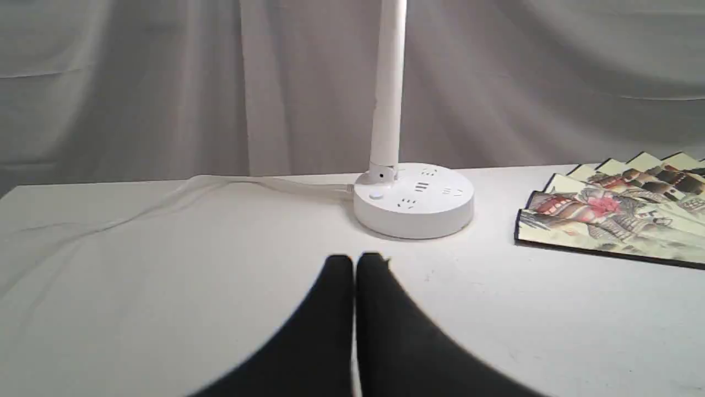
What depth would a depth sensor at the camera report for the spot at column 272, row 152? In feet, please. Round it.
Answer: 5 feet
What distance separates the spot at column 447, row 209 from the camera? In feet, please. Round it.
Answer: 2 feet
So how far away from us is the spot at column 210, row 54 in this picture? In feet, please. Round it.
Answer: 4 feet
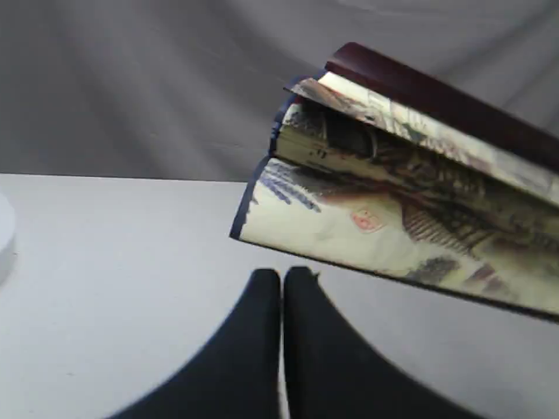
What depth would a depth sensor at the camera report for the spot at column 399, row 27? In feet, please. Round it.
Answer: 5 feet
So how far away from us is the spot at column 289, row 54 in this picture? In feet, please. Round it.
Answer: 4 feet
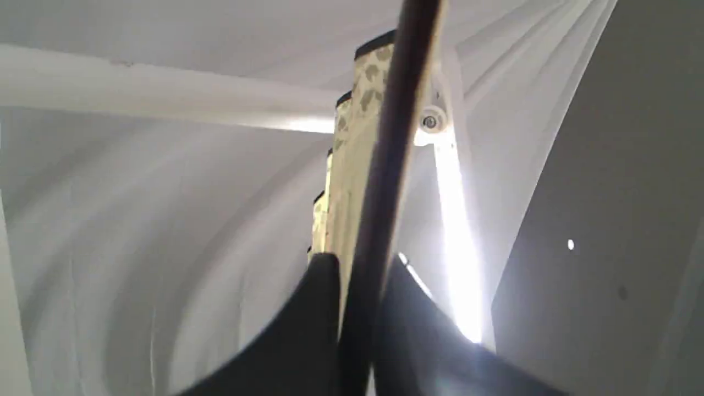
What depth would a depth sensor at the camera report for the spot at column 692, row 247? In feet, please. Round it.
Answer: 9 feet
So how far away from us is the spot at column 576, row 239 in this picture? In feet, please. Round it.
Answer: 11 feet
